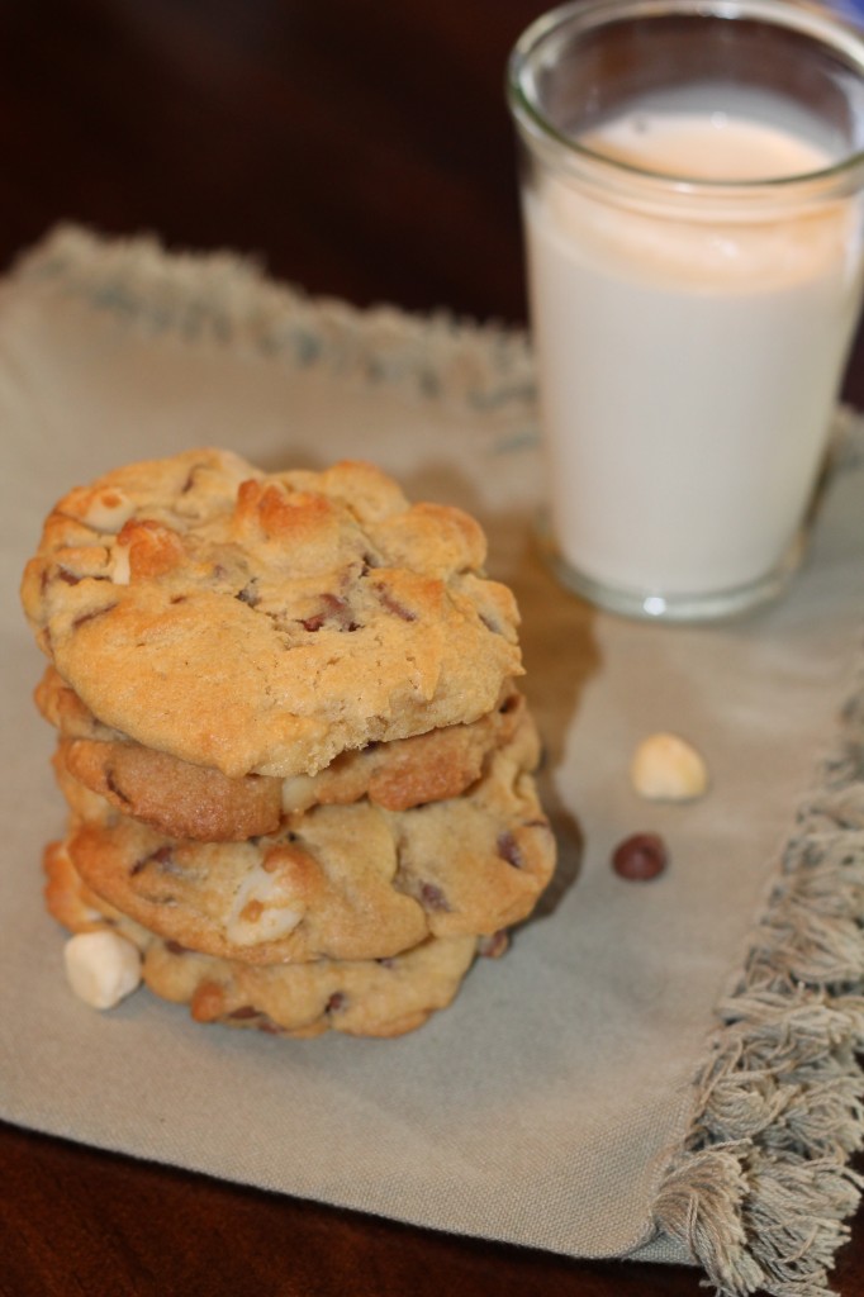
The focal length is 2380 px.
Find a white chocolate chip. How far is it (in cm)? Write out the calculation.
Pixel: (668, 769)
Edges: (634, 755), (707, 785)
Apparent size = √((707 - 634)² + (785 - 755)²) = 79 px
True size ≈ 1.3 cm
Depth = focal length · true size / apparent size = 2380 · 1.3 / 79 = 39.2 cm
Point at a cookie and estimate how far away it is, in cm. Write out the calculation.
Pixel: (267, 609)
Edges: (22, 587), (513, 637)
Apparent size = √((513 - 22)² + (637 - 587)²) = 494 px
True size ≈ 7.0 cm
Depth = focal length · true size / apparent size = 2380 · 7.0 / 494 = 33.7 cm
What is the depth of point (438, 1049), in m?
0.36
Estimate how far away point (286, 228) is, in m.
0.54
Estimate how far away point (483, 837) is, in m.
0.36
